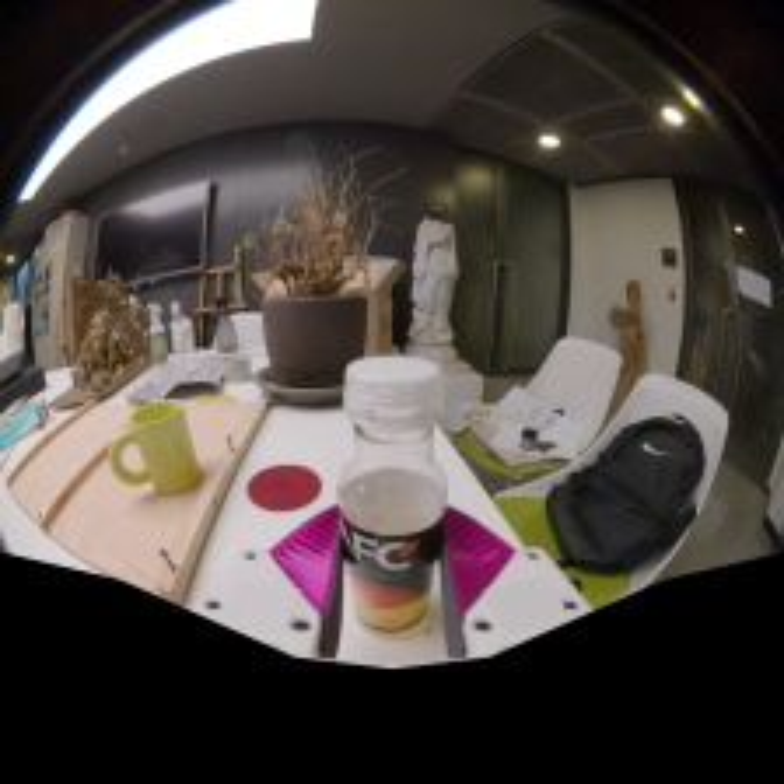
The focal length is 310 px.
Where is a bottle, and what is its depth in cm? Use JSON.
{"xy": [393, 491], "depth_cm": 10.1}
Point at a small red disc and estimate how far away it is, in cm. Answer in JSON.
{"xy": [281, 488], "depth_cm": 32.9}
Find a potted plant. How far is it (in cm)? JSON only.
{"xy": [313, 253], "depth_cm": 58.7}
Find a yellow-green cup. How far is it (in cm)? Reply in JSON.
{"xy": [159, 432], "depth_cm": 25.8}
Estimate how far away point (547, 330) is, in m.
3.55
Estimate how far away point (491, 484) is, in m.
0.85
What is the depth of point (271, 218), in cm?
223.1
